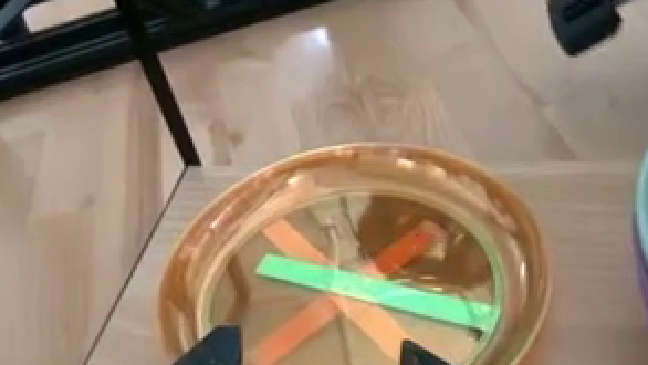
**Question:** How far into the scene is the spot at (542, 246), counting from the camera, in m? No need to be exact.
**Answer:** about 0.28 meters

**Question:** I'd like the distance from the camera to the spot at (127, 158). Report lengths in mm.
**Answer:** about 487 millimeters

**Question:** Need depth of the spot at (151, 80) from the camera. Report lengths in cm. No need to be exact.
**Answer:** about 36 centimeters

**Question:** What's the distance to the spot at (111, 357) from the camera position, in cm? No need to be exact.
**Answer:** about 29 centimeters

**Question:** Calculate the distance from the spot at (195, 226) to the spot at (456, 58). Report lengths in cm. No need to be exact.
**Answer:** about 25 centimeters

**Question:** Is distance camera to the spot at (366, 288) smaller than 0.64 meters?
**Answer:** yes

